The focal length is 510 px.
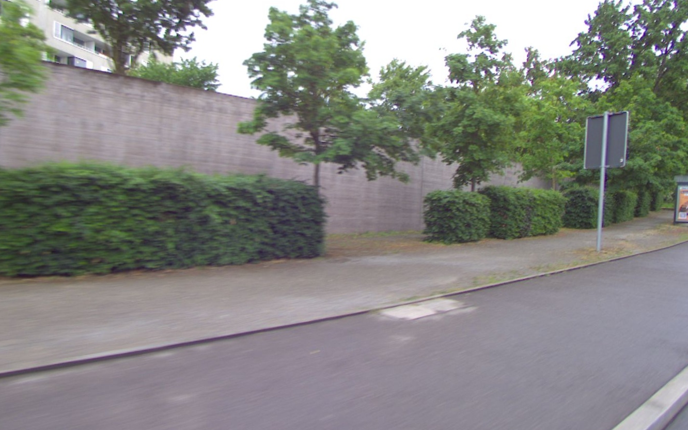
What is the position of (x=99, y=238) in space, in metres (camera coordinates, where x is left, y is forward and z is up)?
(4.04, 8.07, -0.37)

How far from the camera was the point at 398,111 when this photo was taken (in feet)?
43.5

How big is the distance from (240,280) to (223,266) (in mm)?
1480

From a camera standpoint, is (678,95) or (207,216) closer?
(207,216)

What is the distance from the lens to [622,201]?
3140 centimetres

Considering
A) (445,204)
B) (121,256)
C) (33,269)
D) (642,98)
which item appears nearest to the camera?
(33,269)

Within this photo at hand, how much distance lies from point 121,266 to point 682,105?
41.0 metres

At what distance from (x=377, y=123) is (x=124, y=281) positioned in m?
5.84

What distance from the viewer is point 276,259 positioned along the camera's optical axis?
1099 centimetres

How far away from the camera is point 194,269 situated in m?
9.39

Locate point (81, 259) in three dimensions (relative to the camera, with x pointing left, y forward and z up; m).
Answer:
(4.29, 7.96, -0.69)

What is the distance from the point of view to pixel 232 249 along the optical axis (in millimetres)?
10086

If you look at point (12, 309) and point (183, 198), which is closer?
point (12, 309)

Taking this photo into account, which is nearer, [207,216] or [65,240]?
[65,240]

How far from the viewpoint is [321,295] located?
7.36 metres

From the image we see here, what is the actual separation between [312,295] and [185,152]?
350 inches

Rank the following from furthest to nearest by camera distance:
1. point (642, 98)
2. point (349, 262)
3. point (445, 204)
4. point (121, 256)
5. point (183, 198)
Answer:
point (642, 98) > point (445, 204) > point (349, 262) > point (183, 198) > point (121, 256)

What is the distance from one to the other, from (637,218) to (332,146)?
29.2 metres

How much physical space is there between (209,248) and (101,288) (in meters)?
2.75

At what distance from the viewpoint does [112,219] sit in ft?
27.1

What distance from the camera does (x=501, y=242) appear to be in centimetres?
1780

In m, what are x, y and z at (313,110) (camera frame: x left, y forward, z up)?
(0.74, 12.04, 2.36)

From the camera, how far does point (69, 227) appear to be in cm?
771
